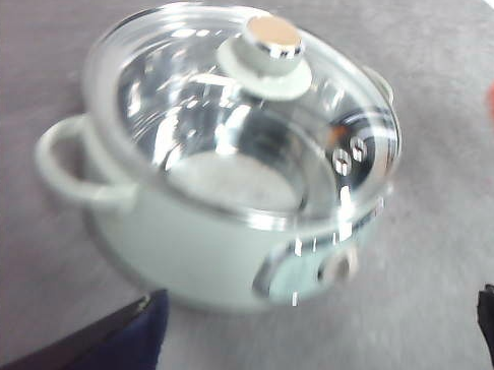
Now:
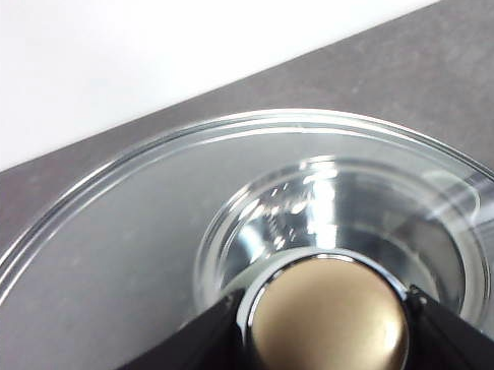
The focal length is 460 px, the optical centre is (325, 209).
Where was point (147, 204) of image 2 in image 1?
out of view
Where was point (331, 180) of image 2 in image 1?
out of view
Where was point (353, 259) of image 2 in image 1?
moved
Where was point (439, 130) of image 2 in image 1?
hidden
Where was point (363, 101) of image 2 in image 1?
hidden
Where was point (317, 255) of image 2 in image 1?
moved
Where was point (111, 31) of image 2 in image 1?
out of view
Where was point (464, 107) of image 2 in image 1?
[372, 56]
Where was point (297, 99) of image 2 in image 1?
[212, 0]
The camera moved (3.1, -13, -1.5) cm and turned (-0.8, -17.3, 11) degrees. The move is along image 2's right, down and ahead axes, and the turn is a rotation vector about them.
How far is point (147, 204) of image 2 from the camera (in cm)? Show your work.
Match in image 1: out of view, so can't triangulate
Estimated depth ≈ 19.4 cm
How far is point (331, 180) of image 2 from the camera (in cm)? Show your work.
Match in image 1: out of view, so can't triangulate
Estimated depth ≈ 19.9 cm
